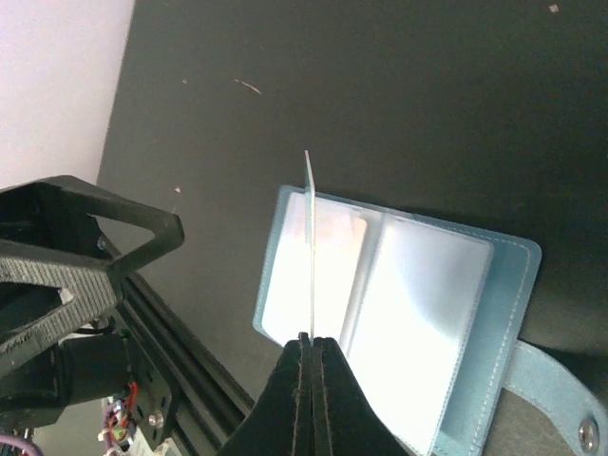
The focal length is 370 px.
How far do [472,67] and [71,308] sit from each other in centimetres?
20.3

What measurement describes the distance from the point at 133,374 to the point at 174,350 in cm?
6.3

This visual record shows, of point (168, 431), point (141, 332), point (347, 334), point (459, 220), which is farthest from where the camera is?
point (141, 332)

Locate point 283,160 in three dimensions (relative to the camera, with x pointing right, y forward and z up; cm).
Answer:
(-1.2, 26.6, 4.9)

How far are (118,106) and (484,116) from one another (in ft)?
1.638

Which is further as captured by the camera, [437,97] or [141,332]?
[141,332]

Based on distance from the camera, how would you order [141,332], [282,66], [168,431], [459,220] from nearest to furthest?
[459,220] → [282,66] → [168,431] → [141,332]

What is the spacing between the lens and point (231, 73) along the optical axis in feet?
1.063

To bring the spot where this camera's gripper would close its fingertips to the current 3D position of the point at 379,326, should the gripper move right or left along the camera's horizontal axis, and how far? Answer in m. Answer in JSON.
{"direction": "right", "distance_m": 0.037}

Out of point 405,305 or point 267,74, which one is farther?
point 267,74

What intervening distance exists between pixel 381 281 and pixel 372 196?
0.051m

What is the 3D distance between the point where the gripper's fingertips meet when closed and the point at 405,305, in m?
0.092

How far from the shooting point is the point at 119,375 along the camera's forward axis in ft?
1.196

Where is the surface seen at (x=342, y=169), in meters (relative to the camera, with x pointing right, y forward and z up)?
(0.026, 0.229, 0.037)

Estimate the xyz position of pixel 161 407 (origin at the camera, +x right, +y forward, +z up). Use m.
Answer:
(-0.126, 0.336, -0.162)

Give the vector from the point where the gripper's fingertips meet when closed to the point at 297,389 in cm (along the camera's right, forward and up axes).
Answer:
(-0.3, -2.7, 0.4)

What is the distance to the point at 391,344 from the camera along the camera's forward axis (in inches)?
6.99

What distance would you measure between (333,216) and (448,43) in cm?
10.7

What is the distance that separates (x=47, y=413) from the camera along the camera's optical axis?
12.41 inches

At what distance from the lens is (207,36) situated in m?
0.360

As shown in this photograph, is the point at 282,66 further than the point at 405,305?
Yes

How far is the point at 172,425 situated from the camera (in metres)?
0.336

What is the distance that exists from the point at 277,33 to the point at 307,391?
0.923 ft

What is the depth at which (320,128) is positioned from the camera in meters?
0.244

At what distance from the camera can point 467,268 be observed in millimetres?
155

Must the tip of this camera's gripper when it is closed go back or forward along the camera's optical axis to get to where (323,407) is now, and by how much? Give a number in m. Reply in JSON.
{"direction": "back", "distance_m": 0.031}

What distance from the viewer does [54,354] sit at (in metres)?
0.330
